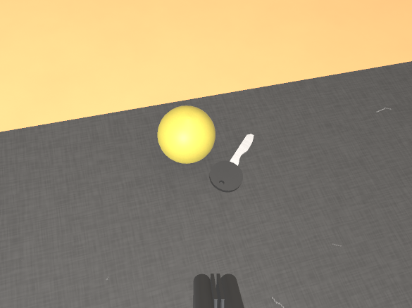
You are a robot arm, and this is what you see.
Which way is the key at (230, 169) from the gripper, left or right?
Right
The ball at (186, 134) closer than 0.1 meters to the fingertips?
Nope
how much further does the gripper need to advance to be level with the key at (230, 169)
18.0 centimeters
